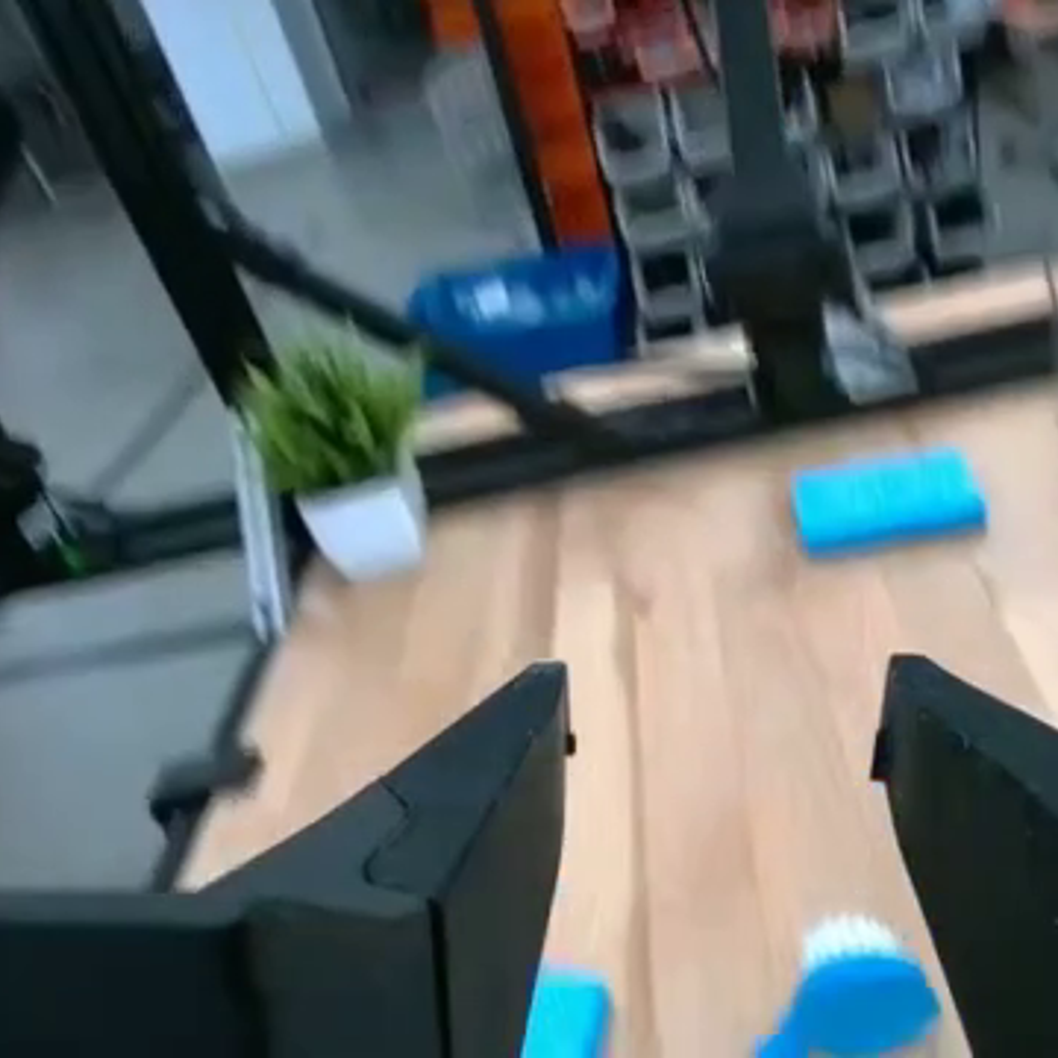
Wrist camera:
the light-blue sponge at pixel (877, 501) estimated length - 10.4 centimetres
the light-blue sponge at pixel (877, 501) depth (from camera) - 55.6 centimetres
